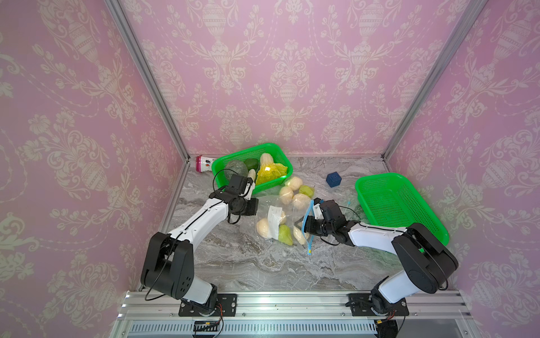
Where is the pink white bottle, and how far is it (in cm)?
(203, 164), 109.4 cm
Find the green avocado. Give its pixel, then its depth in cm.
(251, 163), 111.6 cm
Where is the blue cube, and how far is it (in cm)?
(333, 179), 105.7 cm
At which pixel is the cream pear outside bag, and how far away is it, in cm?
(295, 182), 103.3 cm
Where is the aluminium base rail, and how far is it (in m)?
(454, 319), 0.726 m
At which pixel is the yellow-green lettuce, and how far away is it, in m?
(267, 173), 1.015 m
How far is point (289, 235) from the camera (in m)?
0.881
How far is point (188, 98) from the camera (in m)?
0.984
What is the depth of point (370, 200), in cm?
103.6
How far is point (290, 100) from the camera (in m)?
0.985
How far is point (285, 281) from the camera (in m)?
0.804
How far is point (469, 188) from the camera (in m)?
0.738
